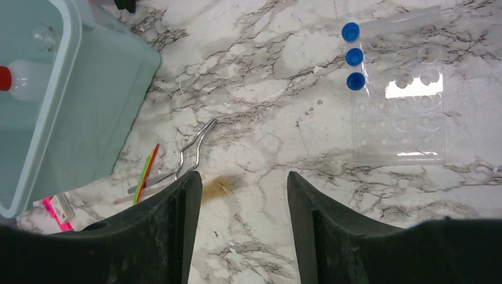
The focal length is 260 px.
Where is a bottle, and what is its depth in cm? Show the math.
Pixel: (25, 76)
Endpoints: (20, 100), (27, 61)
Size in the image = √((27 - 20)² + (100 - 61)²) = 40 px
Real size ≈ 5.7 cm
Distance from the camera = focal length × real size / size in the image = 260 × 5.7 / 40 = 37.0 cm
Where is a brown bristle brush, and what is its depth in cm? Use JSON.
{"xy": [216, 189], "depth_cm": 35.8}
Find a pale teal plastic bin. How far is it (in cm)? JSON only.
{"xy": [63, 134], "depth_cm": 30.3}
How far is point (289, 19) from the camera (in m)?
0.295
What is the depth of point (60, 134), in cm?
29.9
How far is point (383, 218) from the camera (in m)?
0.270
